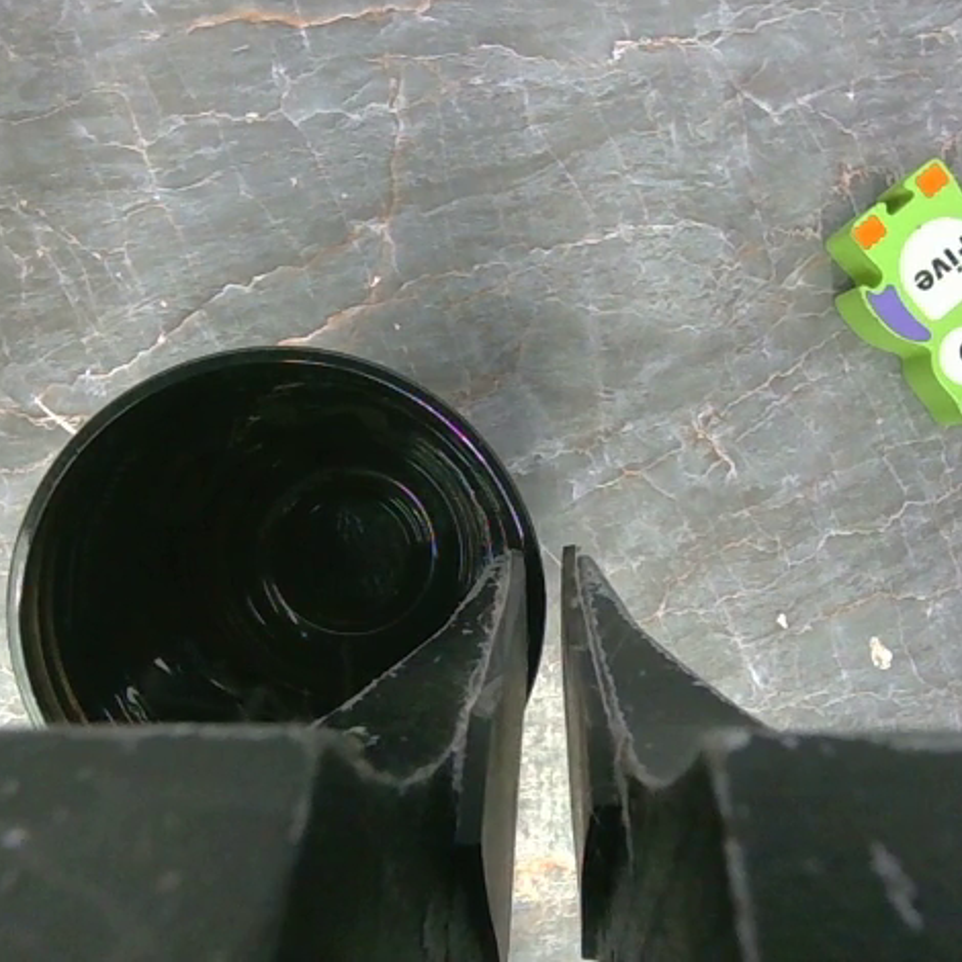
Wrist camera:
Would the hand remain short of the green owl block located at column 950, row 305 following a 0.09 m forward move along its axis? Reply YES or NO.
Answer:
YES.
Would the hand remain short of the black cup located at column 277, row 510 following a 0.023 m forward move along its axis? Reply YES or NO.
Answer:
YES.
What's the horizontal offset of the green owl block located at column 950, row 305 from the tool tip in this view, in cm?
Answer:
Right by 11.9 cm.
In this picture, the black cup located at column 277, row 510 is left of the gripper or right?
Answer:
Left.
